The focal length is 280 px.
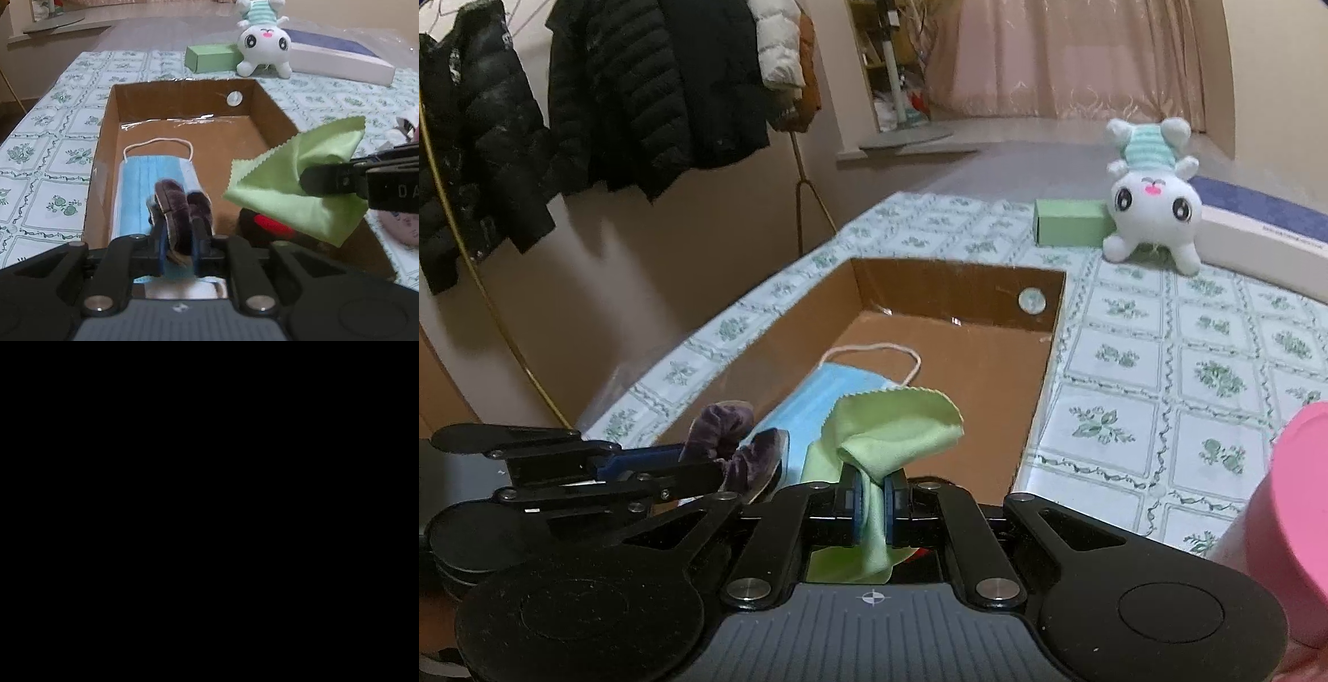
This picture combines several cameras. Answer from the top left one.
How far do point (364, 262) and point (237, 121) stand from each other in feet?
0.941

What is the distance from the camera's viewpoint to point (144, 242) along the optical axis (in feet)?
0.323

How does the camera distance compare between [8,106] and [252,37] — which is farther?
[8,106]

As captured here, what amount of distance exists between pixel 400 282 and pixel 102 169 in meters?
0.326

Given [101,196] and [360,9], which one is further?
[360,9]

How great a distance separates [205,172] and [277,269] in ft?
0.825

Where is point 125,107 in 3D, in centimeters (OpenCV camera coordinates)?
(-12.2, -9.1, 38.4)

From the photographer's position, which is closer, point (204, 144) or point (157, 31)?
point (204, 144)

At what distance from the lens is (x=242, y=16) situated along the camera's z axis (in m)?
0.558

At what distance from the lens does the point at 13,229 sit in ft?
0.768

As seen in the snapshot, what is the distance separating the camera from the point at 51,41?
121.8 centimetres

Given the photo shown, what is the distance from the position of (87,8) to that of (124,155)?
208.0 centimetres

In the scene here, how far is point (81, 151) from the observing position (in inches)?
13.57

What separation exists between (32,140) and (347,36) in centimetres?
130.1

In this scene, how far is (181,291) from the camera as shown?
18.8cm

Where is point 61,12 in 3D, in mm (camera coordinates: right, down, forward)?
(-1042, -1140, 1539)

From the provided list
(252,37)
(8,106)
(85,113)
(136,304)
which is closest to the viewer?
(136,304)

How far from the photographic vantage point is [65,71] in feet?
1.769

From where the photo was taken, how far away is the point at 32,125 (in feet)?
1.230

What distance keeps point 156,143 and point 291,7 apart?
133.8 cm

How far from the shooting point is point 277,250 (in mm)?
88

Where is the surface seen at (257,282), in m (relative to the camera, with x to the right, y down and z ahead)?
(0.013, 0.030, 0.069)

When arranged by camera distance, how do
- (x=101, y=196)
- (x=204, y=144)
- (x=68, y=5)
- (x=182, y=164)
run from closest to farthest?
(x=101, y=196)
(x=182, y=164)
(x=204, y=144)
(x=68, y=5)
